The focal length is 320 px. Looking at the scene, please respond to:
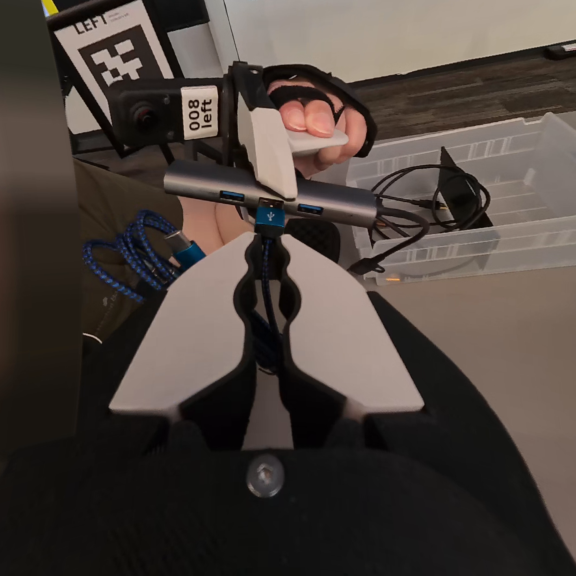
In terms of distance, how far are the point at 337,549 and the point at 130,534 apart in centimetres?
2.9

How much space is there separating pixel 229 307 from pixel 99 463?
0.044 m

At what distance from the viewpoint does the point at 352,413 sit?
6.8 cm

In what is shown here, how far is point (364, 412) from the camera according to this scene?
2.66 inches

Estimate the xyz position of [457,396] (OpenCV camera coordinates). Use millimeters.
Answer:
(35, 22, 72)

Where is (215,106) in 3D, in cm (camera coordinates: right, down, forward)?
(-5.9, -14.6, 23.7)

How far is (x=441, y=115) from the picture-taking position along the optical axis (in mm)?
2035

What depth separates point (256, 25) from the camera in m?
2.198

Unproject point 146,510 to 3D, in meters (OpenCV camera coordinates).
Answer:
(-0.021, 0.032, 0.049)

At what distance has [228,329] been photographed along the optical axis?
0.273ft

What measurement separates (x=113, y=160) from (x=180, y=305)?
3006mm

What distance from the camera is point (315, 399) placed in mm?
72

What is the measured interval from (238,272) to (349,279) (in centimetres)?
3.6

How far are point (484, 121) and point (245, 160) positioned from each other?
7.475 ft

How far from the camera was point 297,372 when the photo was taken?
74 millimetres

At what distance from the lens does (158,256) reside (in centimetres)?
12.8

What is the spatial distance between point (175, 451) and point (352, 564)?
3.2 centimetres

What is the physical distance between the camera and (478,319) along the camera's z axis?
0.404 metres
